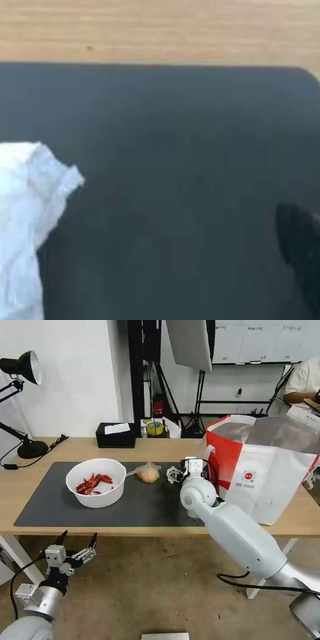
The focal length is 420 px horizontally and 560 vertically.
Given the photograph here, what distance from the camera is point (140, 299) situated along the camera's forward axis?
199 millimetres

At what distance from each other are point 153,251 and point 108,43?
141 mm

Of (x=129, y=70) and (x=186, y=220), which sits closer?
(x=186, y=220)

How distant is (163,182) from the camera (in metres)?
0.242

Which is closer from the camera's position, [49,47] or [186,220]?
[186,220]

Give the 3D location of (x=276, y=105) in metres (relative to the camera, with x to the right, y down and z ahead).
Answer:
(0.074, -0.026, 0.297)

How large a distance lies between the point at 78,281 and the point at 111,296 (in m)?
0.017

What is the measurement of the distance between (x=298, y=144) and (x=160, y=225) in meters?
0.104

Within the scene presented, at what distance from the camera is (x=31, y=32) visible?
0.990 ft

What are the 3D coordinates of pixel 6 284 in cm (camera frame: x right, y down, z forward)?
(-6.3, 3.8, 16.1)

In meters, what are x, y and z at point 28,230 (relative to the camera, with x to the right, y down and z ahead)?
(-0.056, 0.022, 0.171)

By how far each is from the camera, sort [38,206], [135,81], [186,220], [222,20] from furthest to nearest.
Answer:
[222,20]
[135,81]
[186,220]
[38,206]

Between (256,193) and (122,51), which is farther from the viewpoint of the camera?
(122,51)

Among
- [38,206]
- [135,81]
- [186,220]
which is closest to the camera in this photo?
[38,206]

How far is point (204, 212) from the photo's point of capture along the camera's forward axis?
0.236 metres

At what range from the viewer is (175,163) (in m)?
0.253

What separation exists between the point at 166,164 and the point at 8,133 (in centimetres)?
9.5

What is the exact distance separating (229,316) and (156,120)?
0.345 feet

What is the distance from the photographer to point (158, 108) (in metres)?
0.276

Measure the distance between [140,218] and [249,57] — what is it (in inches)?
5.73

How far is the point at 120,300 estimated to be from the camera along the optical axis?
197mm

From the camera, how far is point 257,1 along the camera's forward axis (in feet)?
1.217

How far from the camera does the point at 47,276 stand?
196 millimetres
